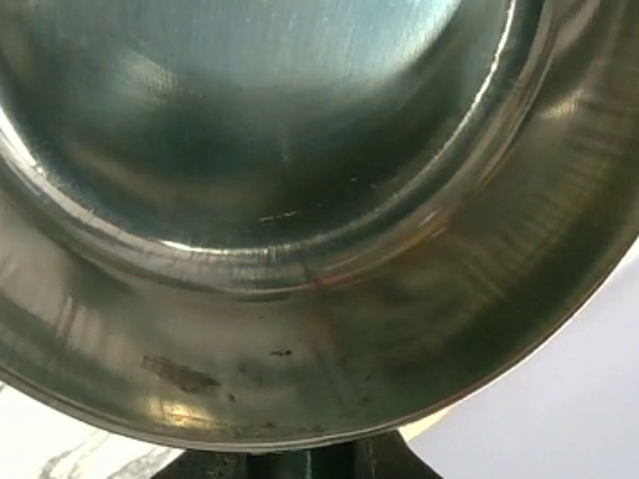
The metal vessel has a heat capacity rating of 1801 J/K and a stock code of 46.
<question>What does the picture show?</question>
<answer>It shows a close-up of a shiny, smudged metal bowl or pan, with pale surfaces behind it and dark gripper parts at the bottom edge.</answer>
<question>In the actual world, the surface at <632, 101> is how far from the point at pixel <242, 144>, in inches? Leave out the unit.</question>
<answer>2.3</answer>
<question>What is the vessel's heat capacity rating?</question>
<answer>The vessel's heat capacity rating is 1801 J/K.</answer>
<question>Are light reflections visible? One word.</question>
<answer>Yes</answer>
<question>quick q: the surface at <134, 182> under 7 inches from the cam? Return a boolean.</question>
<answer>true</answer>
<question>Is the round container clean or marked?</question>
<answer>Marked with smudges</answer>
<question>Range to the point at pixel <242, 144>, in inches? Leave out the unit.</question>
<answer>4.3</answer>
